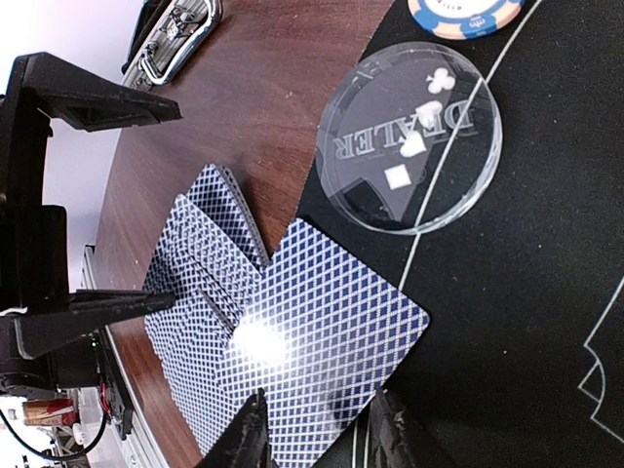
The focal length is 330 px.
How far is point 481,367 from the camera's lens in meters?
0.075

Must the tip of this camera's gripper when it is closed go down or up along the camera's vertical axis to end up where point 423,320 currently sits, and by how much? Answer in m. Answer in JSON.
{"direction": "up", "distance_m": 0.029}

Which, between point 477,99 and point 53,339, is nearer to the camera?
point 477,99

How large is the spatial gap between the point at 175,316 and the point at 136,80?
24.9cm

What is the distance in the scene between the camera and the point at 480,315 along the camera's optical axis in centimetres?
7.8

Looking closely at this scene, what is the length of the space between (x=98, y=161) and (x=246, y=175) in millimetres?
379

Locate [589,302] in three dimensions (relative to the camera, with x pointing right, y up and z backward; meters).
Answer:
(0.065, -0.017, -0.059)

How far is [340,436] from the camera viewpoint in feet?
0.332

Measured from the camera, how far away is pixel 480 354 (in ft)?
0.250

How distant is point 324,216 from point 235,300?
56 mm

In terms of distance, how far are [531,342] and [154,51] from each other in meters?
0.329

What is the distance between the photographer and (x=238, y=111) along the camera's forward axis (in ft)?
0.556

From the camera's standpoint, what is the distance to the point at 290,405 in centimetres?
11.1

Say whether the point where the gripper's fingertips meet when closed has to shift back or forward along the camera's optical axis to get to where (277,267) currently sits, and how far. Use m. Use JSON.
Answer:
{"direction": "forward", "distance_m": 0.034}

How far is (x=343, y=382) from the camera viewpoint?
99mm

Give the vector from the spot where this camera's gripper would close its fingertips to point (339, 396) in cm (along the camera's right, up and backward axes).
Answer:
(0.6, 0.1, -0.7)

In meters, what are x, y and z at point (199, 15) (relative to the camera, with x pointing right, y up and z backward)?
(-0.097, 0.179, -0.222)

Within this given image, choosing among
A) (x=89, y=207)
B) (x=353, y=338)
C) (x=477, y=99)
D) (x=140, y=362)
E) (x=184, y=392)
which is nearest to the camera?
(x=477, y=99)

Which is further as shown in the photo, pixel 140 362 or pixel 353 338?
pixel 140 362

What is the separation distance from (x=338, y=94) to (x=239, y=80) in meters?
0.092

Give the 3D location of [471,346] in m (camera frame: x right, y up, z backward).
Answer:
(0.041, -0.031, -0.078)

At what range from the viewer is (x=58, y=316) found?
10.7 cm

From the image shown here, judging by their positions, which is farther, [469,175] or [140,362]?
[140,362]

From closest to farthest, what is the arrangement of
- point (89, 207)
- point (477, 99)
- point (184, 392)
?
1. point (477, 99)
2. point (184, 392)
3. point (89, 207)

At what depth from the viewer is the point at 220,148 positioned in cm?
17.6

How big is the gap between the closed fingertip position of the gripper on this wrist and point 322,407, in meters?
0.011
